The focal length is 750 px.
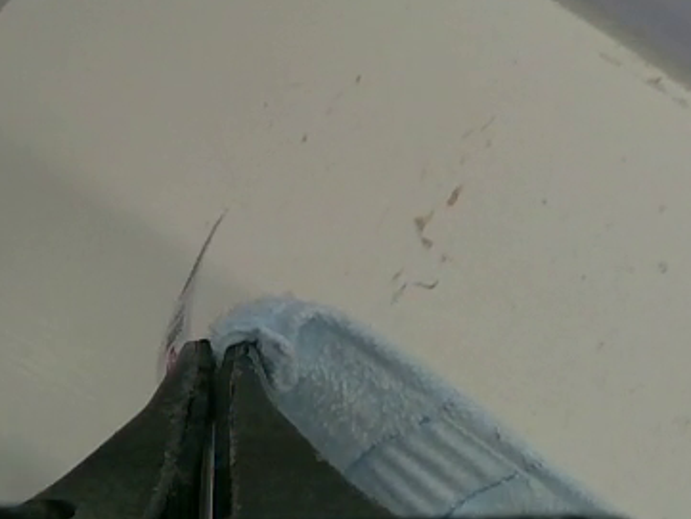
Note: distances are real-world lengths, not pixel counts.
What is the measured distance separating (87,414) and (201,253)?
0.111 m

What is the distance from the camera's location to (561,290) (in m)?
0.514

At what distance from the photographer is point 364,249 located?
1.547 ft

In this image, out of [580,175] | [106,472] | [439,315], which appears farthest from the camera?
[580,175]

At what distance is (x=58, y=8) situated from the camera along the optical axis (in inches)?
17.59

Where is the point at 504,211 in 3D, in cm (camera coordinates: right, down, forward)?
(10.6, -3.3, 51.7)

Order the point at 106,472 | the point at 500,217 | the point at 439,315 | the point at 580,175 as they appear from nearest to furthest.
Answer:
the point at 106,472, the point at 439,315, the point at 500,217, the point at 580,175

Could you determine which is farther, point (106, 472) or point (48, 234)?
point (48, 234)

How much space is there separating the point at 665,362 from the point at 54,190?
41.0cm

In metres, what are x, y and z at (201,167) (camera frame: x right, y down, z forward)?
(-0.088, -0.056, 0.449)

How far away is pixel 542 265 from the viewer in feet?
1.688

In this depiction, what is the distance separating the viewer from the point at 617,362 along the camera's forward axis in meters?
0.512

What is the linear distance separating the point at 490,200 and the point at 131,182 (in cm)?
24.0

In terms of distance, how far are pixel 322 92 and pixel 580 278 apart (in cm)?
21.4

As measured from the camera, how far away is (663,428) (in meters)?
0.509

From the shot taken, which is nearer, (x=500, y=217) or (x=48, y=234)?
(x=48, y=234)

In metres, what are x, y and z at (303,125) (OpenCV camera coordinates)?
(-0.028, -0.087, 0.482)

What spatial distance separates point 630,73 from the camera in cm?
59.6

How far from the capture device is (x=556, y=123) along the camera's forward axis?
0.555m

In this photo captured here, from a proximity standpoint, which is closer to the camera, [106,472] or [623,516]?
[106,472]

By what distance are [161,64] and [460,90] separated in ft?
0.690

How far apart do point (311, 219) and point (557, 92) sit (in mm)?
227

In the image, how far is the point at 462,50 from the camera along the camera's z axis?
1.791ft
